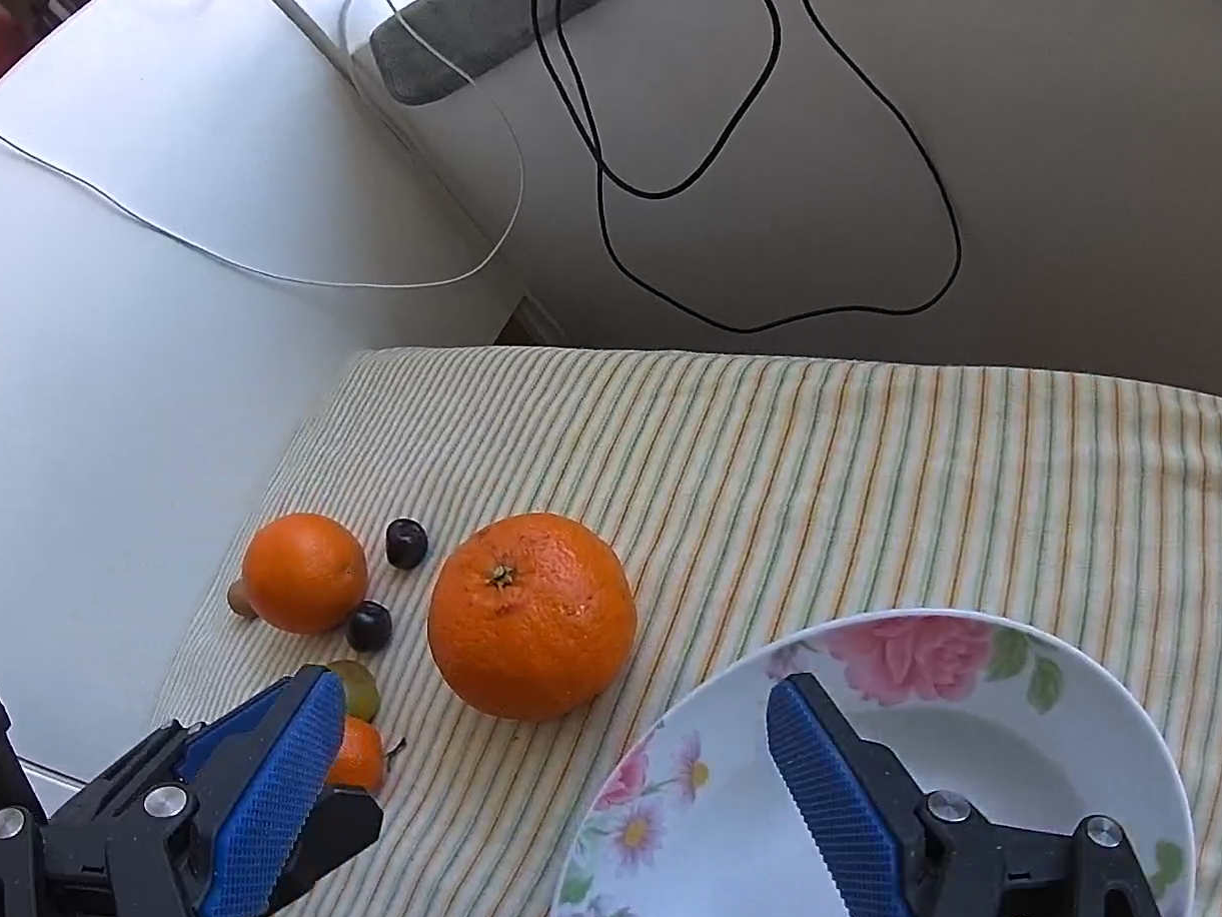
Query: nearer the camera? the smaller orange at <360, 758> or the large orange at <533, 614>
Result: The large orange, by the look of it.
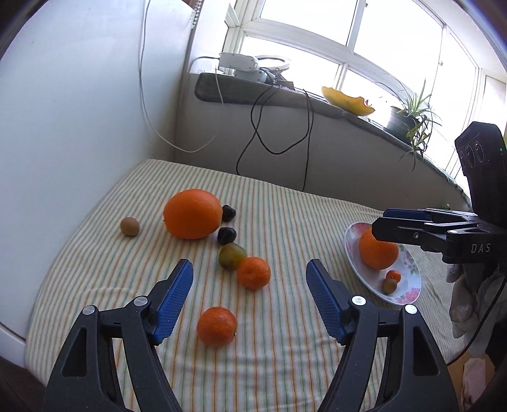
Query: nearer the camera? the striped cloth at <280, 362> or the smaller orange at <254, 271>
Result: The striped cloth, by the look of it.
